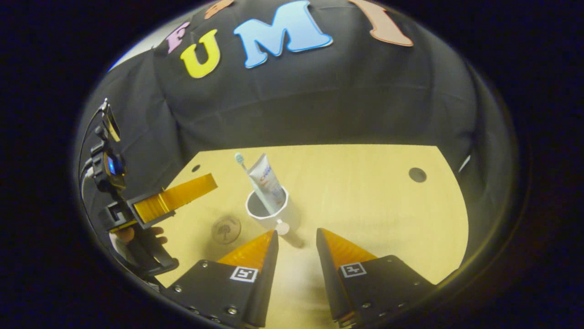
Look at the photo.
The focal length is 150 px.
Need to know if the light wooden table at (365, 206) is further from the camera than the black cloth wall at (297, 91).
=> No.
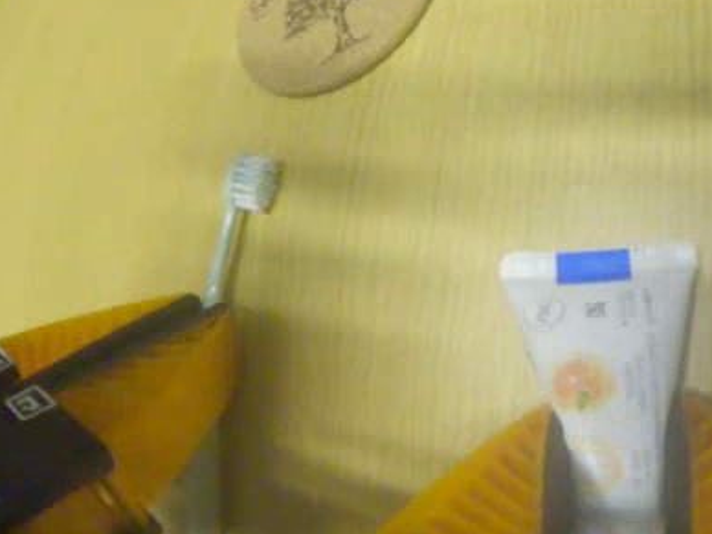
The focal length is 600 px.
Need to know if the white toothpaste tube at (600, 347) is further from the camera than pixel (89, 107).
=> No.
